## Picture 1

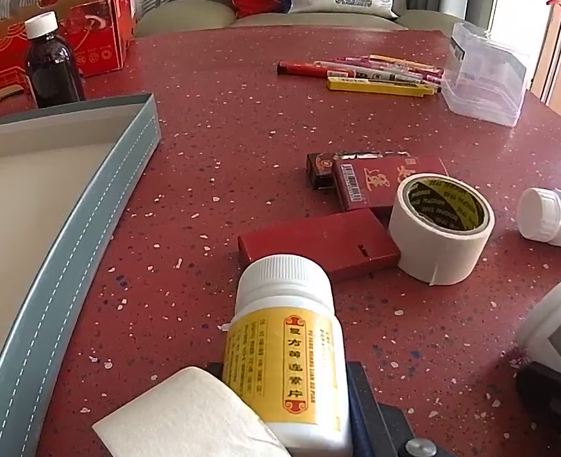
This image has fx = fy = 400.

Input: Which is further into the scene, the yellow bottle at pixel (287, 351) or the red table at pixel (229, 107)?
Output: the red table
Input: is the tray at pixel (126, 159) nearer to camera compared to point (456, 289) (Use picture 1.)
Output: no
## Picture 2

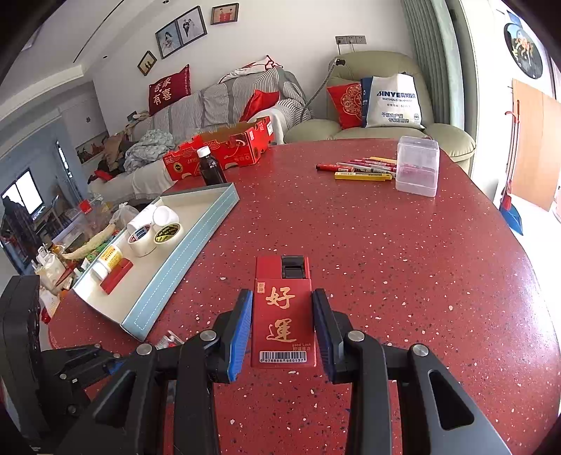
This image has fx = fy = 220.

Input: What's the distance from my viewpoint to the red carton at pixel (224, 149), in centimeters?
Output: ~50.7 cm
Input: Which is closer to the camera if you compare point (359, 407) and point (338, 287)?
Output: point (359, 407)
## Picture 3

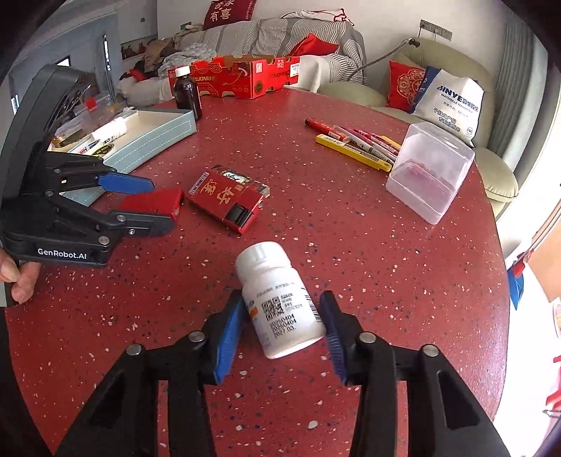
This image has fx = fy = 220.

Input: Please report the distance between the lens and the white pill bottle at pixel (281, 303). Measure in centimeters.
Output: ~9.6 cm
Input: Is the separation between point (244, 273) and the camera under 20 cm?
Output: yes
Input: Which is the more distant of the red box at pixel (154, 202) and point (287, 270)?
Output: the red box at pixel (154, 202)
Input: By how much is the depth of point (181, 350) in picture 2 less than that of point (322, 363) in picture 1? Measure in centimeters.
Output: 2.6 cm
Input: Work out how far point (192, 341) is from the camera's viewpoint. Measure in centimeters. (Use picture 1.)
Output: ~14.7 cm
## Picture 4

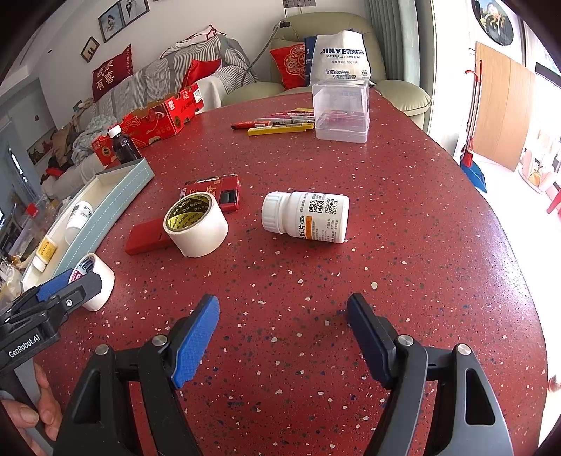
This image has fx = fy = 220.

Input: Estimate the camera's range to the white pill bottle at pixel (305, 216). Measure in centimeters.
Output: ~13.5 cm
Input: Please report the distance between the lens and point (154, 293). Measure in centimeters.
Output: ~14.9 cm
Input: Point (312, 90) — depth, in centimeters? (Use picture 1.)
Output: ~33.8 cm
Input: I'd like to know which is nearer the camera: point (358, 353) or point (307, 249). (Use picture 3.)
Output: point (358, 353)
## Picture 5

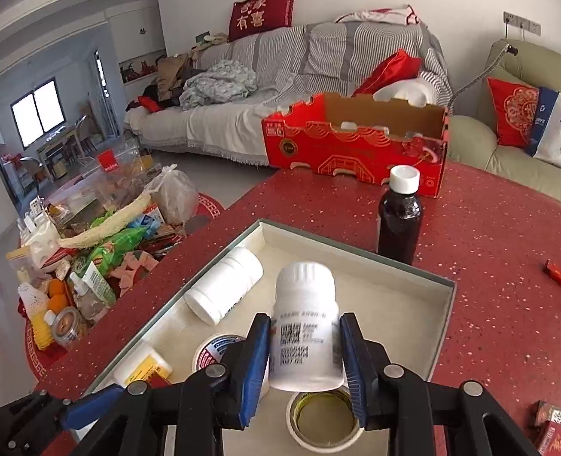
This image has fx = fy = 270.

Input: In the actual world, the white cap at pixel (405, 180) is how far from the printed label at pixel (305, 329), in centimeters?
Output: ~14.6 cm
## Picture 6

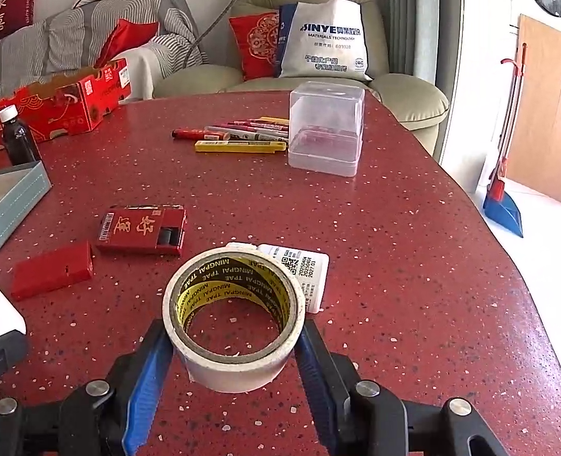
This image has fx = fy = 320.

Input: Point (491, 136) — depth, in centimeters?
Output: ~124.8 cm
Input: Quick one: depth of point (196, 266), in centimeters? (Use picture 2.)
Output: ~26.2 cm
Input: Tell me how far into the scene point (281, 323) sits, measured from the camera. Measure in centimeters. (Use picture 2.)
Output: ~10.8 cm
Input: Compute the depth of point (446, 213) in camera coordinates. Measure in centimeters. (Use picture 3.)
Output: ~18.9 cm
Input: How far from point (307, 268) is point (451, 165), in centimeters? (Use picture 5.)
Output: ~43.7 cm
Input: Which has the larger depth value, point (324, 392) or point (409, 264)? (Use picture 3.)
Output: point (409, 264)
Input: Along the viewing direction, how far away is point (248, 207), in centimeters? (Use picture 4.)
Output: ~19.4 cm
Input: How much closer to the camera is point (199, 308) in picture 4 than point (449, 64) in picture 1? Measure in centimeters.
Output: 23.2 cm
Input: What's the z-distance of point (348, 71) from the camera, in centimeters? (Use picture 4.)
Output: ~75.6 cm
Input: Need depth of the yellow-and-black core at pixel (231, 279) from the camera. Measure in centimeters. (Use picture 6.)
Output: ~12.2 cm
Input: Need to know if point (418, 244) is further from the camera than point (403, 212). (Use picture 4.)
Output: no
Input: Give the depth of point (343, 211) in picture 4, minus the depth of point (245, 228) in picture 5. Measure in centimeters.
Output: -20.8 cm
